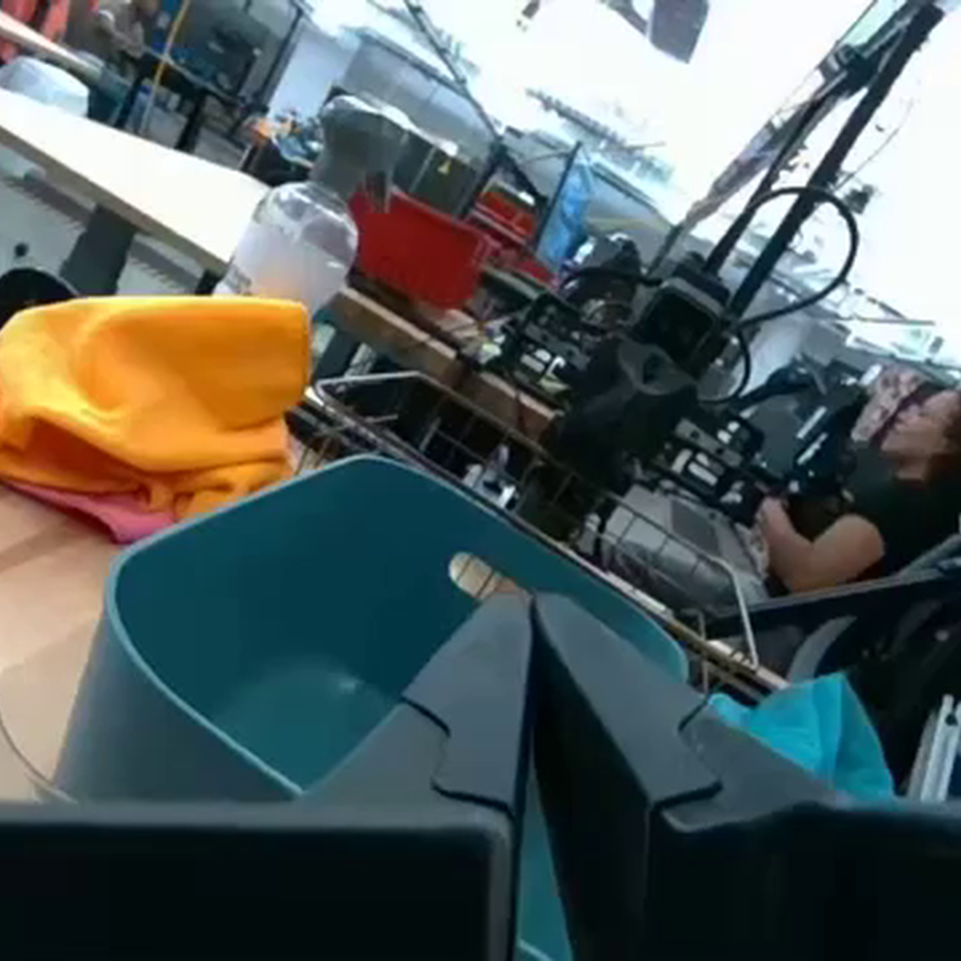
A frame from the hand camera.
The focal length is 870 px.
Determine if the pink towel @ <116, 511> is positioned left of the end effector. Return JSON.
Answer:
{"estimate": true}
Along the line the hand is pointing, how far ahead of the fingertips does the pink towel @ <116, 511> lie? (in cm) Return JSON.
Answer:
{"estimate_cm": 34.0}
